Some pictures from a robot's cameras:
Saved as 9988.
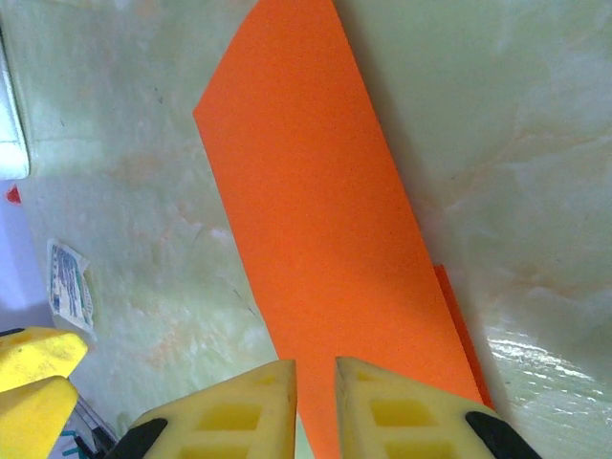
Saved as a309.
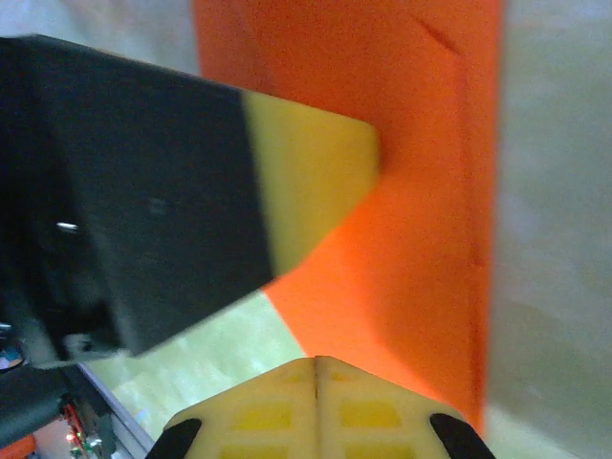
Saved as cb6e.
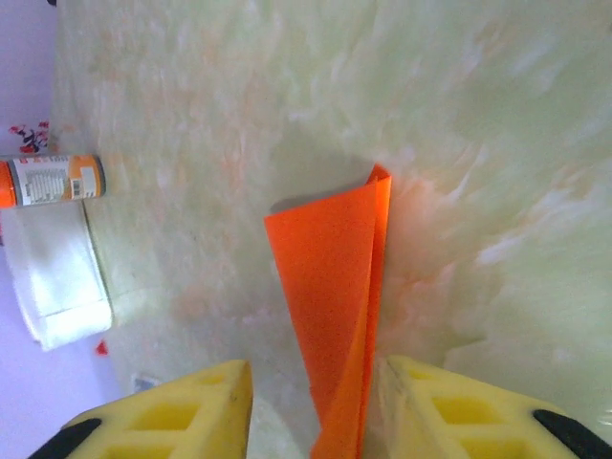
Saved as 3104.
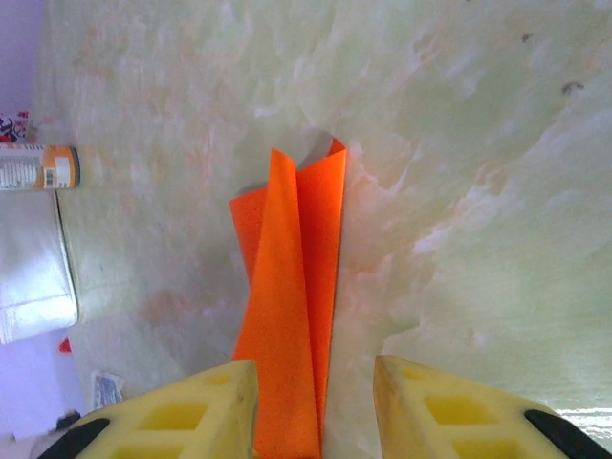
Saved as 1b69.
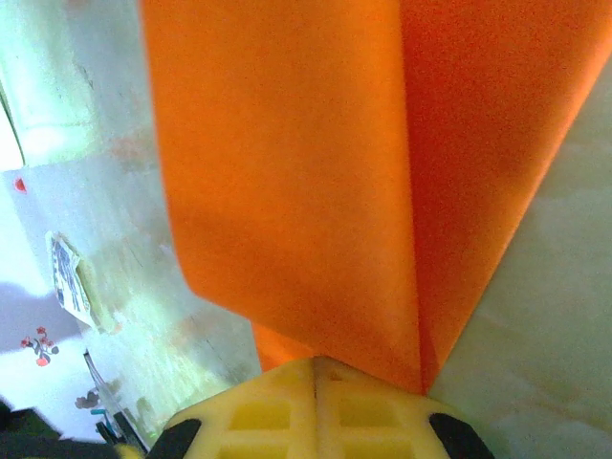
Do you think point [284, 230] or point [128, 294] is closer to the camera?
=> point [284, 230]
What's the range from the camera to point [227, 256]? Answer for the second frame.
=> 70 mm
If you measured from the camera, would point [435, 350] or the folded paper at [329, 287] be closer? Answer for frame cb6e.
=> point [435, 350]
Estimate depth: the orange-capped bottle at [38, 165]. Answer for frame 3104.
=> 418 mm
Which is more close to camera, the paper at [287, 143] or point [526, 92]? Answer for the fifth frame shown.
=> point [526, 92]
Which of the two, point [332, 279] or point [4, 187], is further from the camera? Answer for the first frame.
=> point [4, 187]
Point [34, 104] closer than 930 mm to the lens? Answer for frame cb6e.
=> yes
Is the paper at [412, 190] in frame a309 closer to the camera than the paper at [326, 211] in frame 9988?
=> yes
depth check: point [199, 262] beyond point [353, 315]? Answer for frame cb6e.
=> yes
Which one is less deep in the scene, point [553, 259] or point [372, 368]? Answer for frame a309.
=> point [553, 259]
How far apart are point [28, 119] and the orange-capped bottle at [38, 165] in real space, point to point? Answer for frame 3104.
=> 315 mm
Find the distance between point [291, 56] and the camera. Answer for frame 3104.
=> 170 mm
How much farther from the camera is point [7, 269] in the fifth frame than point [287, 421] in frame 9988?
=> 533 mm
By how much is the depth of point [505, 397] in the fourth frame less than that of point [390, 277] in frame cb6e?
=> 89 mm
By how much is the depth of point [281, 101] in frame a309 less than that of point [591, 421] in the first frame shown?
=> 27 mm
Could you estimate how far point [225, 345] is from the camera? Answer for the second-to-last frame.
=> 249 mm
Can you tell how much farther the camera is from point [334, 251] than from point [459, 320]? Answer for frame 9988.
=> 26 mm
